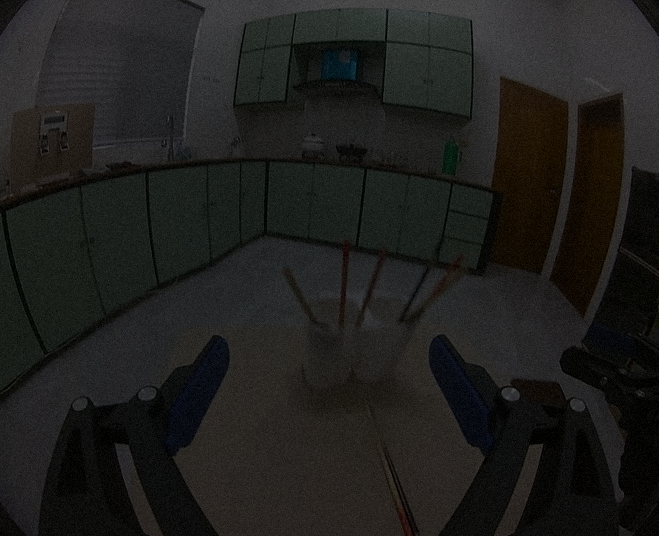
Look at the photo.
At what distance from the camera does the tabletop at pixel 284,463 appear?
9.6 inches
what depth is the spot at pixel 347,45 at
74.3 inches
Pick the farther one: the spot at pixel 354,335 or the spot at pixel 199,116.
the spot at pixel 199,116
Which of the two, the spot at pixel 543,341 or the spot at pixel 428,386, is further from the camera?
the spot at pixel 543,341
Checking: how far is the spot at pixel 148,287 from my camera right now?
52.9 inches
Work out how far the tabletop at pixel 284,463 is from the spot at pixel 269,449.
1.1 inches
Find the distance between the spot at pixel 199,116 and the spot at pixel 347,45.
59.9 inches
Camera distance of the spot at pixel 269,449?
10.2 inches
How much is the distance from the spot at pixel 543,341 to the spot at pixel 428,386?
59.8 inches
